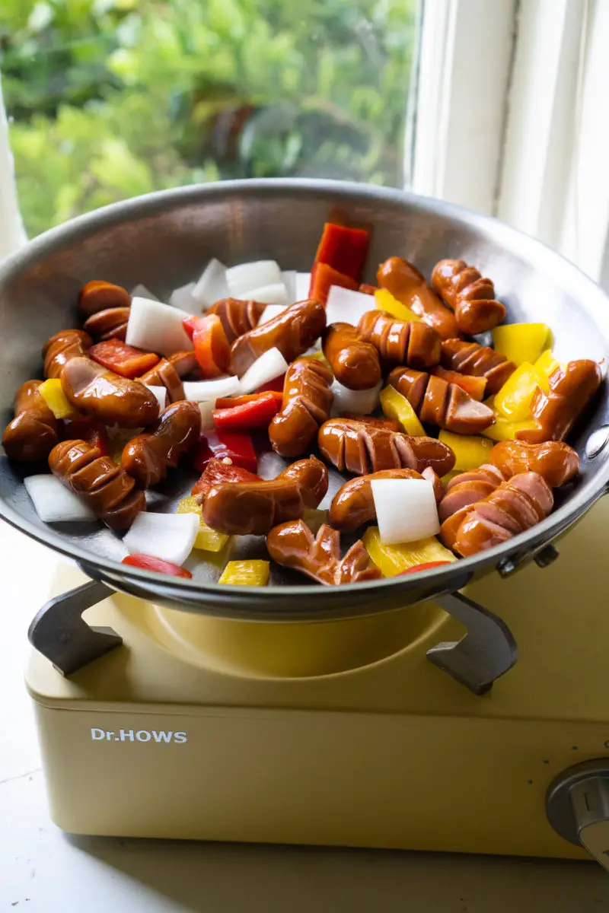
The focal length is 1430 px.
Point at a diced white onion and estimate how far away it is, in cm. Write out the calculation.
Position in the image: (163, 536)
Edge pixels: (122, 539), (196, 533)
Apparent span = √((196 − 122)² + (539 − 533)²) = 74 px
Actual span ≈ 3.0 cm
Distance = focal length × actual span ÷ apparent span = 1430 × 3.0 ÷ 74 = 58.0 cm
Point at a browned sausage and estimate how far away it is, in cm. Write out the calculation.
Position in the image: (381, 449)
Edge pixels: (317, 440), (454, 460)
Apparent span = √((454 − 317)² + (460 − 440)²) = 138 px
Actual span ≈ 5.9 cm
Distance = focal length × actual span ÷ apparent span = 1430 × 5.9 ÷ 138 = 61.1 cm
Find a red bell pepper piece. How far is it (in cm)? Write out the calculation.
Position in the image: (156, 565)
Edge pixels: (123, 558), (192, 575)
Apparent span = √((192 − 123)² + (575 − 558)²) = 71 px
Actual span ≈ 2.8 cm
Distance = focal length × actual span ÷ apparent span = 1430 × 2.8 ÷ 71 = 56.4 cm
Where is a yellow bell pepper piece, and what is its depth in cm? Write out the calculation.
Position in the image: (403, 552)
Edge pixels: (366, 549), (456, 558)
Apparent span = √((456 − 366)² + (558 − 549)²) = 90 px
Actual span ≈ 3.6 cm
Distance = focal length × actual span ÷ apparent span = 1430 × 3.6 ÷ 90 = 57.2 cm
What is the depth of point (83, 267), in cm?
69.2
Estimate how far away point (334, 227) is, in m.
0.716
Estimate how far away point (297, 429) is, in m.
0.613
